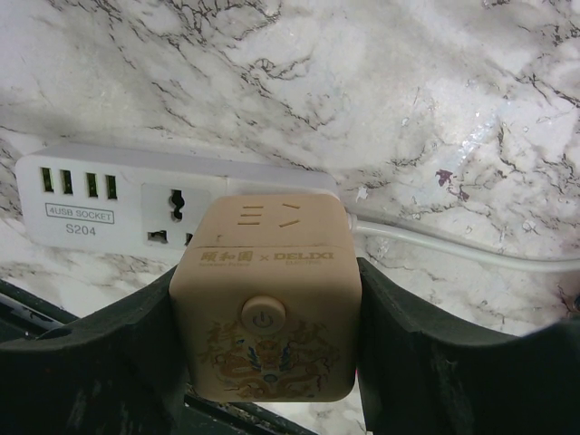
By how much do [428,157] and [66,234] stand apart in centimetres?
19.5

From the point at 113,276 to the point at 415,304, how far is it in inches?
7.85

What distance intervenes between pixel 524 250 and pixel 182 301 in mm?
206

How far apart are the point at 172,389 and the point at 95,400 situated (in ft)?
0.143

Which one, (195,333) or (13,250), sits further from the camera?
(13,250)

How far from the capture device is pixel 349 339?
108 millimetres

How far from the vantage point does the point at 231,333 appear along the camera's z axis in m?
0.106

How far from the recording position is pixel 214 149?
194 mm

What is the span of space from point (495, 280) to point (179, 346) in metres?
0.197

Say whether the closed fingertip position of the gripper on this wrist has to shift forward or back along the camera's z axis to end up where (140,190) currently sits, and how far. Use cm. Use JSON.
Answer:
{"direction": "forward", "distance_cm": 2.2}

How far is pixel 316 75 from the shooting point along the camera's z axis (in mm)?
179

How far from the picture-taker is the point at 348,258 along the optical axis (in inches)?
4.36

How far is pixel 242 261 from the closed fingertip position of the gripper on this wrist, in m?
0.045

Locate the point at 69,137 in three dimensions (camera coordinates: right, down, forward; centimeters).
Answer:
(-12.3, -4.5, 19.3)

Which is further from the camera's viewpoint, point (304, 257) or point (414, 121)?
point (414, 121)

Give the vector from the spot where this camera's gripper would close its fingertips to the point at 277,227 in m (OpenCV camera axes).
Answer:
(0.001, -0.017, -0.024)

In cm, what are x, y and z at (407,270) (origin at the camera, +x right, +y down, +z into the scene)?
(7.1, 3.1, 22.0)

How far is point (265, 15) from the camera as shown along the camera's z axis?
169 millimetres

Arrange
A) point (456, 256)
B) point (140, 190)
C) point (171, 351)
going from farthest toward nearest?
point (456, 256) > point (140, 190) > point (171, 351)

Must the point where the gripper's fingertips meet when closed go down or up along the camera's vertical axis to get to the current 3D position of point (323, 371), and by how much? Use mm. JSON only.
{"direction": "down", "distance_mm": 29}

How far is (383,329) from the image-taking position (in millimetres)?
95

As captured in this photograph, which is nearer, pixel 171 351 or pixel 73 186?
pixel 171 351

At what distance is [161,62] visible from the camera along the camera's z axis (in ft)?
0.583

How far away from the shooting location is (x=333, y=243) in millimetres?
116

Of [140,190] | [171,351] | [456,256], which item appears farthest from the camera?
[456,256]

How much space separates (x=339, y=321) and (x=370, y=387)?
2.8 centimetres

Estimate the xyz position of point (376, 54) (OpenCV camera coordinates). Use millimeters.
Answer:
(41, -82, 175)
